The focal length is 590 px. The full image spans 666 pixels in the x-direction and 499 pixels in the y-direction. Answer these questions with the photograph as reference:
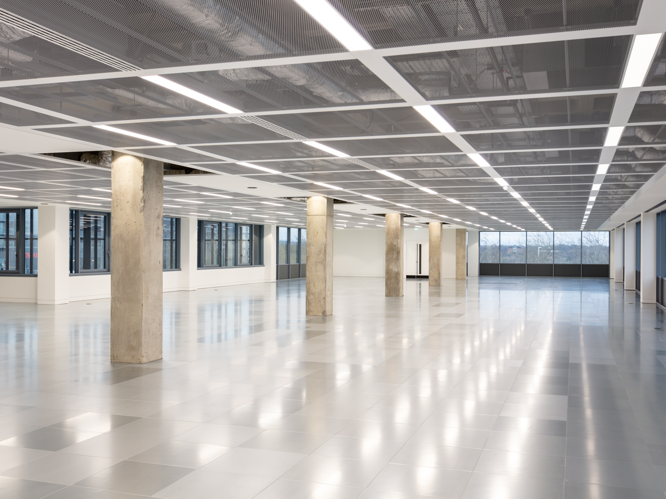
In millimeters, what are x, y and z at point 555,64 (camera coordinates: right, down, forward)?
(2233, -1861, 5933)

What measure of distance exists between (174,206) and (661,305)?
21790mm

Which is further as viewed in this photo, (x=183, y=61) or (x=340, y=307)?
(x=340, y=307)

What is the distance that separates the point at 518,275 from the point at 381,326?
144 ft

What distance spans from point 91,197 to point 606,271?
164 feet

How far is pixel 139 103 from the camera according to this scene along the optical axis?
24.9 ft

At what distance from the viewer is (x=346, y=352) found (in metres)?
13.6

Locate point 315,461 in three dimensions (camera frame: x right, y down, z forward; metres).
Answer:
(-0.20, 2.31, 6.42)

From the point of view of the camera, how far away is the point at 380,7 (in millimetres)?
4626

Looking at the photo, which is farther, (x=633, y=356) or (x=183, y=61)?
(x=633, y=356)

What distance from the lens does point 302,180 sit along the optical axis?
16.4 metres

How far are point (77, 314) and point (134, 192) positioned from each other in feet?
38.0

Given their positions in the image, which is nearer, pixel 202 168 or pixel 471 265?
pixel 202 168

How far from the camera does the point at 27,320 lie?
20.1 metres

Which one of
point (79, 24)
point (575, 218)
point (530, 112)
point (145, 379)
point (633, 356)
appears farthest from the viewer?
point (575, 218)

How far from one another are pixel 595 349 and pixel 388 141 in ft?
26.5

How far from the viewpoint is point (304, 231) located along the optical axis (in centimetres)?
5325

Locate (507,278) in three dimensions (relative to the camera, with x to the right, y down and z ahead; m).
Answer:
(15.76, 2.64, 53.19)

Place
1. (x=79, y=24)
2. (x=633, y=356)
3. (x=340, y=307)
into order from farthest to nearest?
(x=340, y=307) → (x=633, y=356) → (x=79, y=24)

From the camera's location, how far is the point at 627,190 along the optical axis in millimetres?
18155

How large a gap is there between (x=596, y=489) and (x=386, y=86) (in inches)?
187

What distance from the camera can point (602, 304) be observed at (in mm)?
27259

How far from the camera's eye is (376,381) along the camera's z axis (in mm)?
10526
